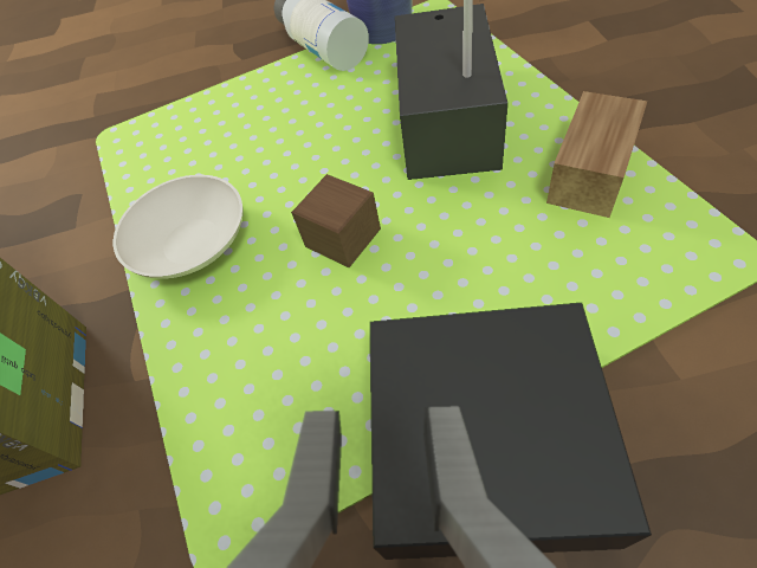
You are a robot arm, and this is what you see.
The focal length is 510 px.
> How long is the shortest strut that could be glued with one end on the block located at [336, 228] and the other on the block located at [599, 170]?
10.7 cm
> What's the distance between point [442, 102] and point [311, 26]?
17.5 cm
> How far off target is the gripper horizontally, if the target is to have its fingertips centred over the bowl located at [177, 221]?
23.2 cm
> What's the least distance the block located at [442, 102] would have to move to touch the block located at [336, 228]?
4.6 cm
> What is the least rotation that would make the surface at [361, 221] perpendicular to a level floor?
0 deg
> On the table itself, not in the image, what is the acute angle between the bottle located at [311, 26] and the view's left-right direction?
52 deg
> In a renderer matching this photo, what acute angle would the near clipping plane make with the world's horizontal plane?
35 deg
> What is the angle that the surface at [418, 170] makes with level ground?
90 deg
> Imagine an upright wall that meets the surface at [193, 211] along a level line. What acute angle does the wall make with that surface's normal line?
29 deg
